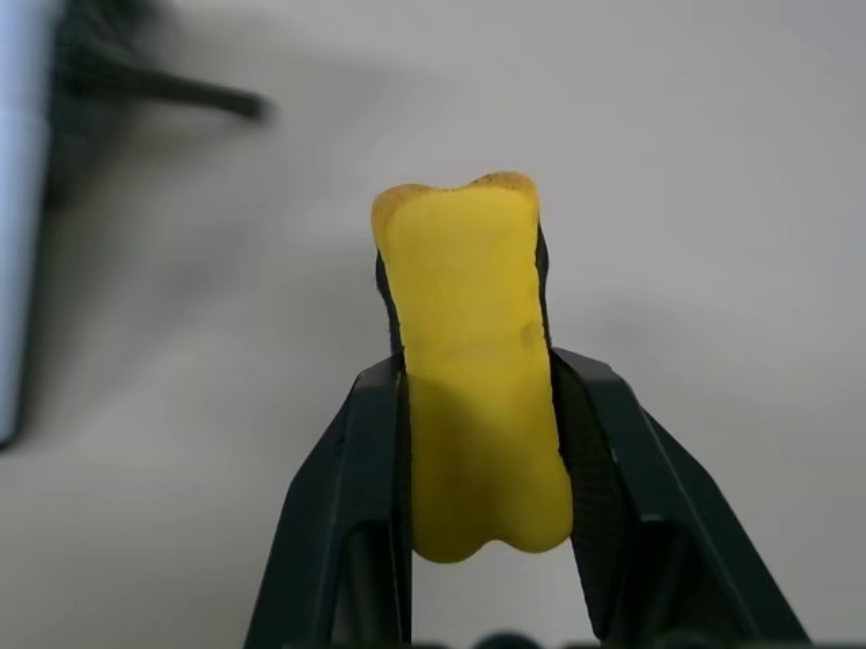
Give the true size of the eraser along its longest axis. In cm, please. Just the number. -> 5.9
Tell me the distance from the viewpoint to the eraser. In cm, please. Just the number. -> 9.0
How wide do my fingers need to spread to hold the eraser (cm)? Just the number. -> 2.3
